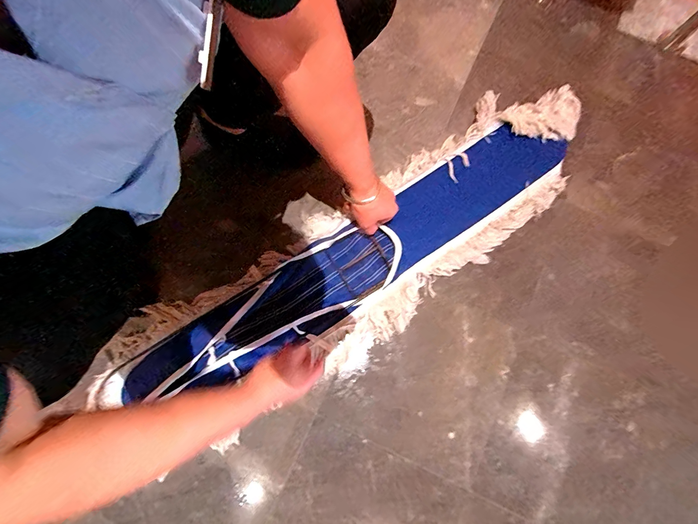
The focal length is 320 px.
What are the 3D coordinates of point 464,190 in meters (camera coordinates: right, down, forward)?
(0.230, -0.142, 0.629)

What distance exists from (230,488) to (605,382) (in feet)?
2.29

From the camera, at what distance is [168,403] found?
31.6cm

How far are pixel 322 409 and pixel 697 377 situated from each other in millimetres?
688

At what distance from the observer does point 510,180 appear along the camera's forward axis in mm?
626

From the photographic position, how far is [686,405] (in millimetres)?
571

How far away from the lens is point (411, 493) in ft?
1.80

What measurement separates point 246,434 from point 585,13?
117.5 centimetres

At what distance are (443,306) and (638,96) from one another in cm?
68.3

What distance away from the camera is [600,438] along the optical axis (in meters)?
0.57

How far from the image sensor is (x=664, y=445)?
56.1cm

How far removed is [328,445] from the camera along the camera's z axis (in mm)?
565

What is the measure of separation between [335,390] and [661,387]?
23.50 inches

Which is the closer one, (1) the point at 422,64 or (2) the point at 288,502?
(2) the point at 288,502

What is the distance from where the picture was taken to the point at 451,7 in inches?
30.33

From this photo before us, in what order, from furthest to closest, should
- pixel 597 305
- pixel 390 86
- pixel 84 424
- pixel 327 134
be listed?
pixel 390 86, pixel 597 305, pixel 327 134, pixel 84 424

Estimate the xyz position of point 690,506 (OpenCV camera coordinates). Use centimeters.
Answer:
(58.8, 42.2, 54.4)

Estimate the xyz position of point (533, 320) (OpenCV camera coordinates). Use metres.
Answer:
(0.358, 0.114, 0.613)

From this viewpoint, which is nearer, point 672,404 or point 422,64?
point 672,404

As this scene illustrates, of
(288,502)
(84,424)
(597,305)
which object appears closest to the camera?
(84,424)

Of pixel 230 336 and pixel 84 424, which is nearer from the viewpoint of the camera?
pixel 84 424

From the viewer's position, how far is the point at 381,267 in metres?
0.60

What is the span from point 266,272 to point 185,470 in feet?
1.21
